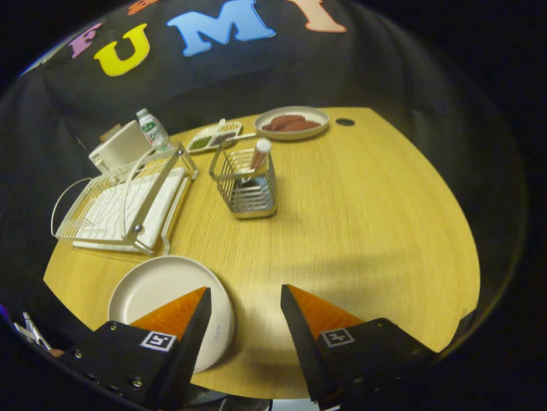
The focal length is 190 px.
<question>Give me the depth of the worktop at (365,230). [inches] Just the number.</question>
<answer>9.6</answer>
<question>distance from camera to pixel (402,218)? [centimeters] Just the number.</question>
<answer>24.1</answer>
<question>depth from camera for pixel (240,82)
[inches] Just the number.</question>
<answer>21.6</answer>
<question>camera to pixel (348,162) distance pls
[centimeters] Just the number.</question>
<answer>34.1</answer>
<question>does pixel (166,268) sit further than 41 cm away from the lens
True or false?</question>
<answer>False.</answer>
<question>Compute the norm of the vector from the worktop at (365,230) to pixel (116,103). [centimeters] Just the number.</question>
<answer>100.6</answer>
